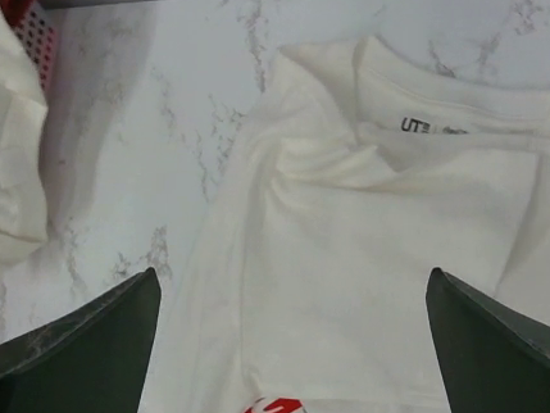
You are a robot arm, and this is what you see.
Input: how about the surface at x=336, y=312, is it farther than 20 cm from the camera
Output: yes
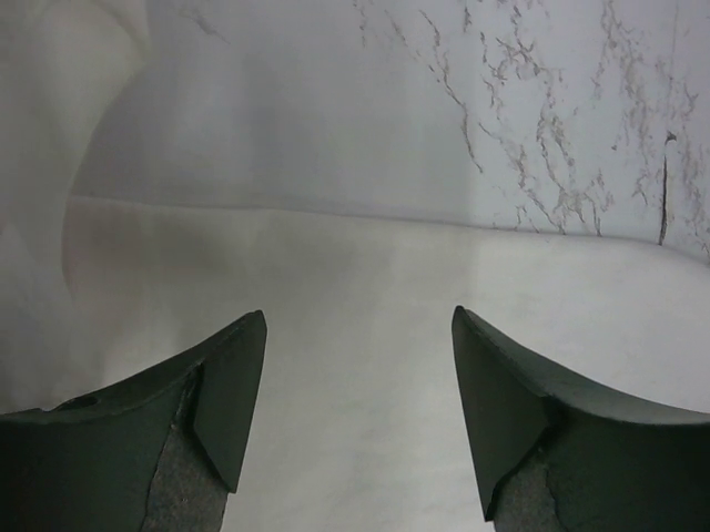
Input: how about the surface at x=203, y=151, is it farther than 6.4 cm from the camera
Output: yes
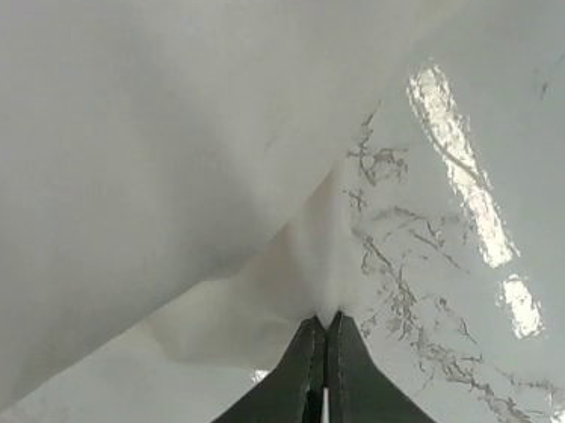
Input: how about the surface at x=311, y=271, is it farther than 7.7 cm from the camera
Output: yes
